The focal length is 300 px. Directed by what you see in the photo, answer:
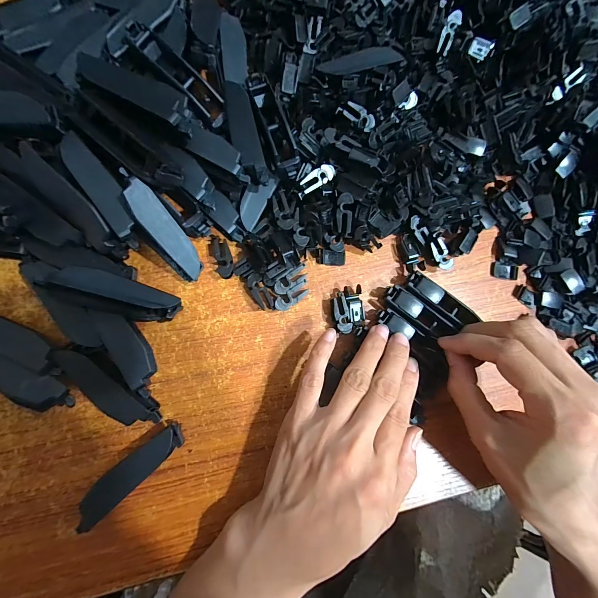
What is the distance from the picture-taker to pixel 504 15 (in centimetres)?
21.2

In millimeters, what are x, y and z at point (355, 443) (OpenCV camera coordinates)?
(29, 76, 155)

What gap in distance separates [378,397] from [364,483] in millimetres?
44

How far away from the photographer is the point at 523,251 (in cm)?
23.4

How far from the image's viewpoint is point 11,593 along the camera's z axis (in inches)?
6.86

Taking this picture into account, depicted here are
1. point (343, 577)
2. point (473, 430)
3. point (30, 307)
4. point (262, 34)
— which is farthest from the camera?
point (343, 577)

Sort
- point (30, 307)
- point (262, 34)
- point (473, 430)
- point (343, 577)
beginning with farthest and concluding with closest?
point (343, 577) > point (262, 34) > point (30, 307) > point (473, 430)

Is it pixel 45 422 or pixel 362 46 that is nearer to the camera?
pixel 45 422

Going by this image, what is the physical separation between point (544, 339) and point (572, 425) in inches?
1.82

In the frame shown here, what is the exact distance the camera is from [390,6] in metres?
0.232

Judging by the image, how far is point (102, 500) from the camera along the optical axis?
174 millimetres

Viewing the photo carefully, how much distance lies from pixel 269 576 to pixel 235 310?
15.0cm

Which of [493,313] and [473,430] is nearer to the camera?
[473,430]

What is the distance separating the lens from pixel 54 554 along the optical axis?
17.7 centimetres

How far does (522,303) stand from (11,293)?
0.371 meters

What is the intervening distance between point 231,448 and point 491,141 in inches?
11.91

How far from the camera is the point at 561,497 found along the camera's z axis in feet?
0.473

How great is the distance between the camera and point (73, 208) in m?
0.167

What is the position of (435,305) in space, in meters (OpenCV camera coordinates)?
(0.097, 0.005, 0.211)

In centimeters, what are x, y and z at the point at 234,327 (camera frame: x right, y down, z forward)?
(-4.6, 2.0, 20.9)

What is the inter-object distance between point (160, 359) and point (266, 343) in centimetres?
7.2

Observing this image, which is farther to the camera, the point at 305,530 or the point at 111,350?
the point at 111,350

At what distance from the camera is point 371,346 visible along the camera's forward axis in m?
0.187
